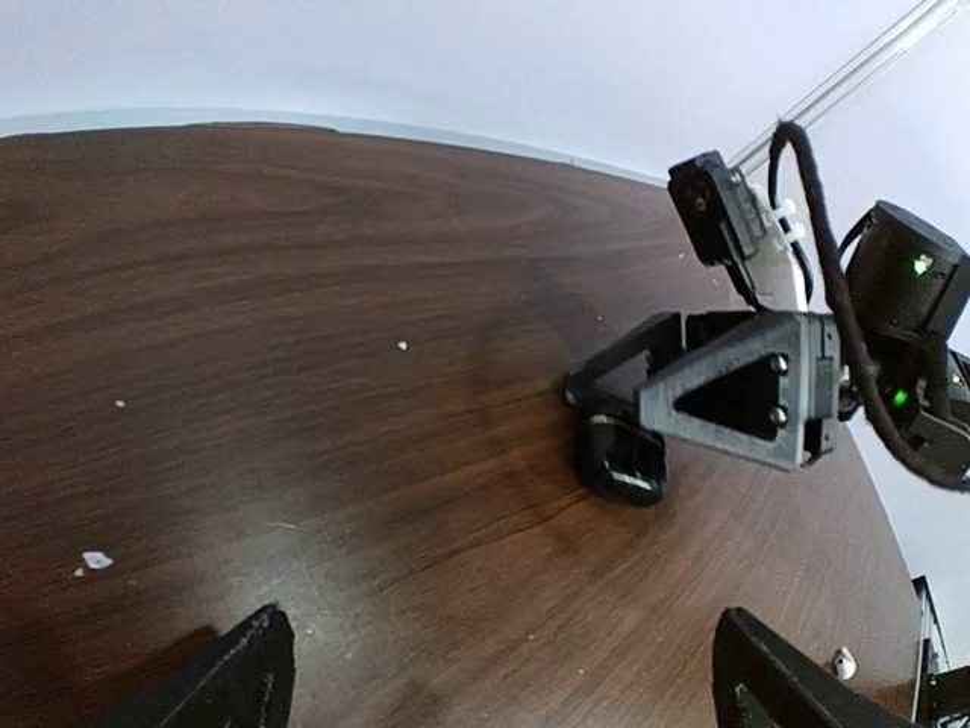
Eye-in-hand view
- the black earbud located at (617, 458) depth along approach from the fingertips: 12.8 centimeters.
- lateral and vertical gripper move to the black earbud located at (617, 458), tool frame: Right: 5.2 centimeters and down: 3.8 centimeters.
